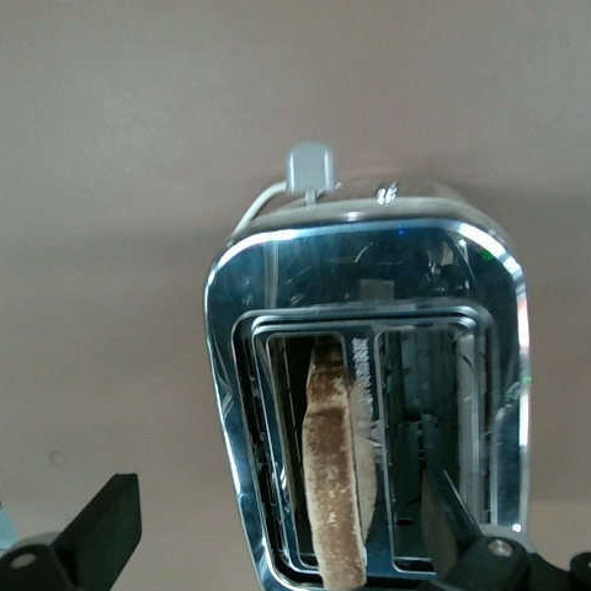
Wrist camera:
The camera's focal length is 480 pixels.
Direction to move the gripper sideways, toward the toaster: right.
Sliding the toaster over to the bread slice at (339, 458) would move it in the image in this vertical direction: down.
